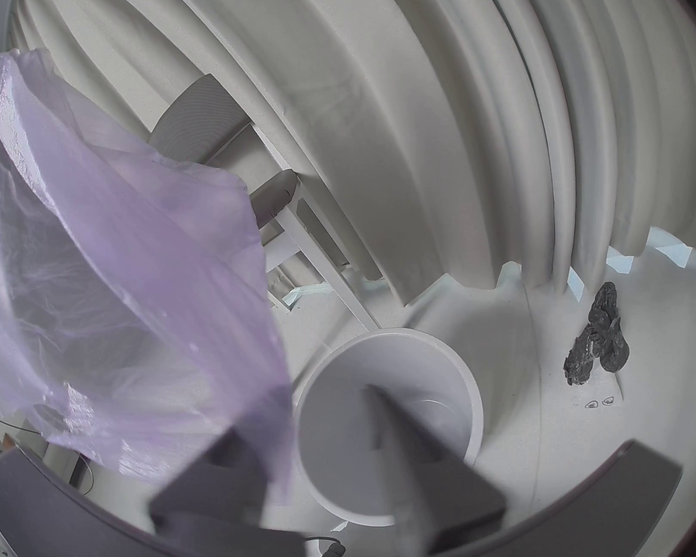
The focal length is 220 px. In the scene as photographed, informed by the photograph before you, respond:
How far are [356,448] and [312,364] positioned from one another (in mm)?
334

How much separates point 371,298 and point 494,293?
349 millimetres

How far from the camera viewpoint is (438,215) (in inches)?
17.18

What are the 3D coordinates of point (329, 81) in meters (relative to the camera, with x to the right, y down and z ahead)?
(-0.022, -0.318, 0.284)

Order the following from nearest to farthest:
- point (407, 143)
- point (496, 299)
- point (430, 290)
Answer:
1. point (407, 143)
2. point (496, 299)
3. point (430, 290)

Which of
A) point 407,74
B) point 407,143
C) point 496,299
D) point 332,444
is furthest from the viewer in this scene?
point 496,299

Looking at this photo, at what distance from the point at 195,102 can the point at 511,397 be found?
98.3cm

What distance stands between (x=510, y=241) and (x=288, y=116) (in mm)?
523

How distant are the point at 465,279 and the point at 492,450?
366 mm

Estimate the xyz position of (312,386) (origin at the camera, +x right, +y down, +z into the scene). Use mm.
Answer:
(-47, 153, 294)

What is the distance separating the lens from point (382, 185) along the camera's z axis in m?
0.408

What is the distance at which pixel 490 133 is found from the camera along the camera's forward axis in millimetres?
296

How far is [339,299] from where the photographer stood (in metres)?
0.770

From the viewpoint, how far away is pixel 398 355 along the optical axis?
0.313 meters

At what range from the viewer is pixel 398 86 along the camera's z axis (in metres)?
0.264

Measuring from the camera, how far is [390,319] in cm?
60.5

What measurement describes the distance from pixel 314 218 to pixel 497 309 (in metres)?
0.574

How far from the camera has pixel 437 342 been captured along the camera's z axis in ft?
0.814

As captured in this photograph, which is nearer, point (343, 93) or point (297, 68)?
point (297, 68)

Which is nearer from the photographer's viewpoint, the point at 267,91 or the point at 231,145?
the point at 267,91

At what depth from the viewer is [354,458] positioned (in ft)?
0.998

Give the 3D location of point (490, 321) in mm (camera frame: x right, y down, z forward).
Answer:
(322, 96, 455)

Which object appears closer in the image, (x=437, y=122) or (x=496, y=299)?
(x=437, y=122)
